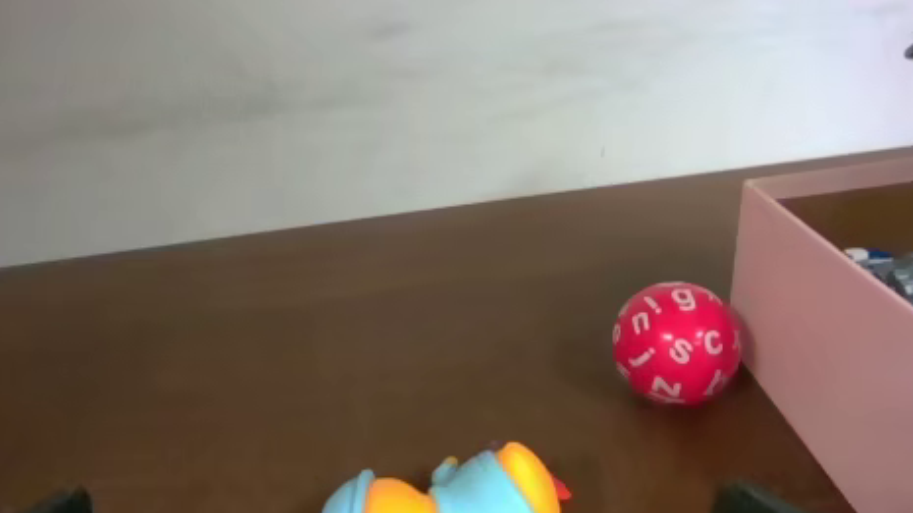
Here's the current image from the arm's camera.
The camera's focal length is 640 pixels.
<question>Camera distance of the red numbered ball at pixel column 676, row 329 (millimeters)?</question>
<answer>About 318 millimeters</answer>
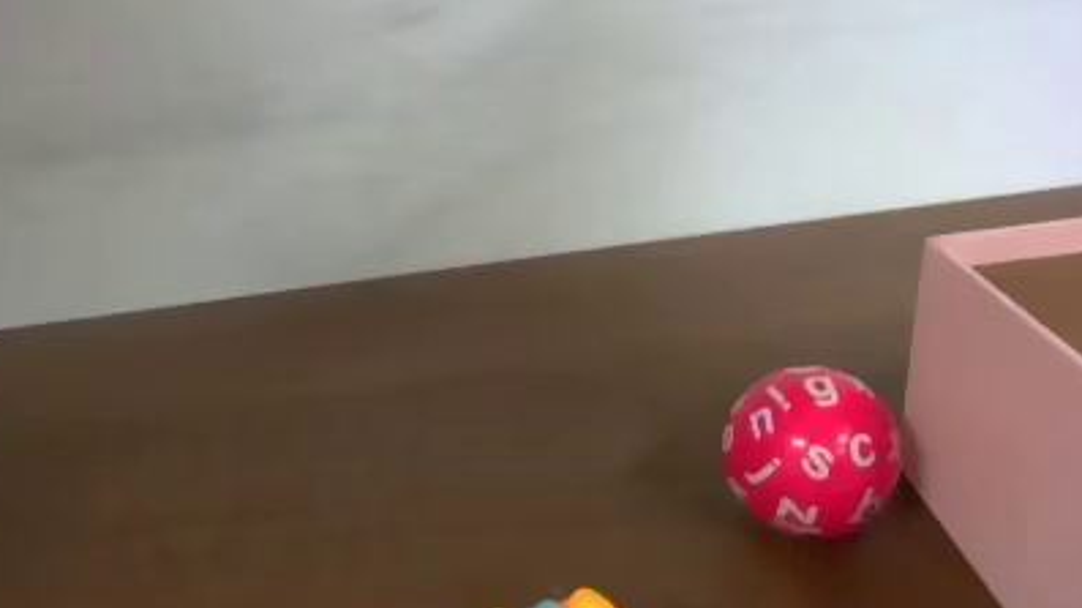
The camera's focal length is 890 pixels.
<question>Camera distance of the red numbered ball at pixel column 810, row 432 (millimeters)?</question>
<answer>About 318 millimeters</answer>
